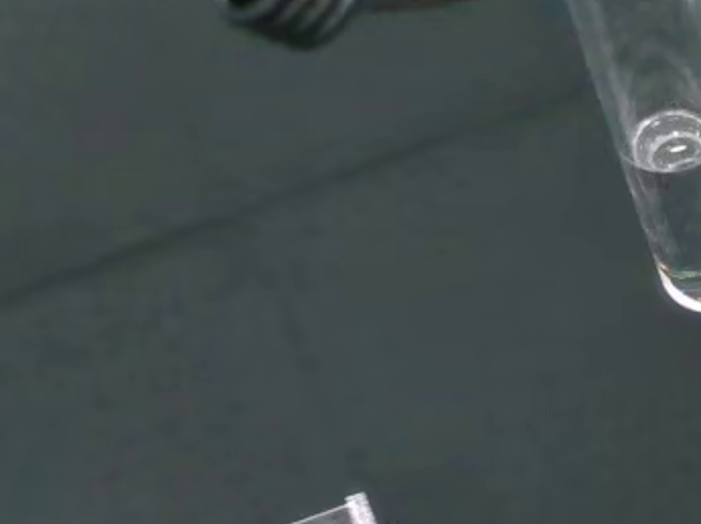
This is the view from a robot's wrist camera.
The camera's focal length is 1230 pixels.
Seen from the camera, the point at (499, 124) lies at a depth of 21.8 in.
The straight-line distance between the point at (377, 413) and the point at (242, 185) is 5.4 in.
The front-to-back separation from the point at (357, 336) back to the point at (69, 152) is 3.5 in.
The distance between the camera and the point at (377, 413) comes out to 18.0 in.
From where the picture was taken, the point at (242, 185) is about 21.5 in away.
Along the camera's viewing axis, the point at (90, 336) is 19.6 in out.
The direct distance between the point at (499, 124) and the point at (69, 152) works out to 7.8 in.
